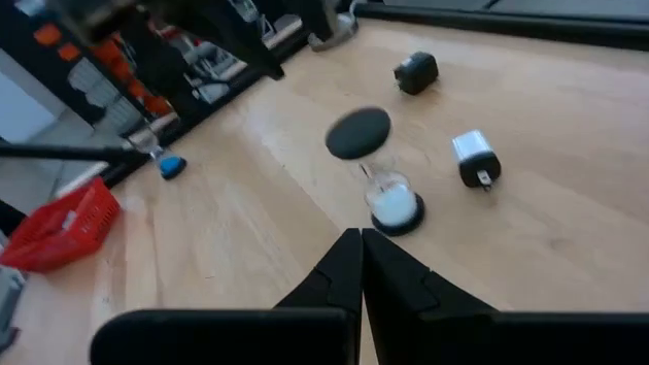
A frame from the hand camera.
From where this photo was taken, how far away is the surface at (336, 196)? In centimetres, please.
33.6 cm
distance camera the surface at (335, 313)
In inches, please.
1.4 in
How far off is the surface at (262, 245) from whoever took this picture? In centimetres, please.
33.5 cm
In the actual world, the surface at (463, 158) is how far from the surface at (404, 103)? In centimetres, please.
15.2 cm
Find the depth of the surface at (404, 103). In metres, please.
0.390 m
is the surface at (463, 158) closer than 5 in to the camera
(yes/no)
no
